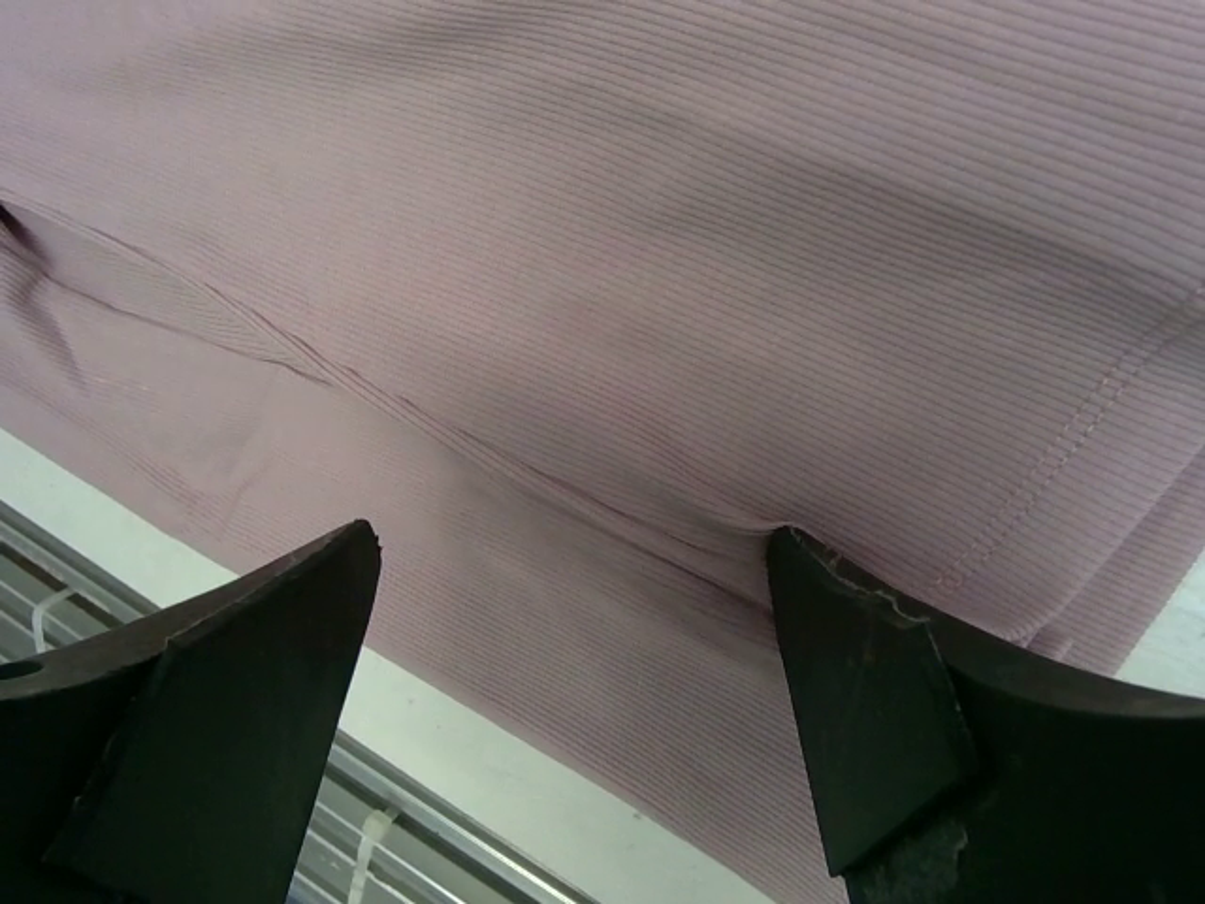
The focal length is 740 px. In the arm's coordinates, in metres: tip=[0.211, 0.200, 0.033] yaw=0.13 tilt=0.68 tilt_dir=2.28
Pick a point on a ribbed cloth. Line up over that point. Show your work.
Ribbed cloth: pixel (584, 296)
Where the gripper would land: (613, 508)
Gap right in the image ≈ -0.006 m
Gap up in the image ≈ 0.047 m
Image right, in the arm's axes = (cos(yaw), sin(yaw)) = (cos(0.13), sin(0.13)) = (0.992, 0.130)
Image up, in the arm's axes = (-sin(yaw), cos(yaw)) = (-0.130, 0.992)
Move = gap right × image right + gap up × image up = -0.006 × (0.992, 0.130) + 0.047 × (-0.130, 0.992) = (-0.012, 0.046) m
Goal = tip + move = (0.211, 0.200) + (-0.012, 0.046) = (0.199, 0.246) m
Length of the move = √((-0.012)² + 0.046²) = 0.048 m
Already lined up (within 0.02 m)? 0.048 ≥ 0.02, so no
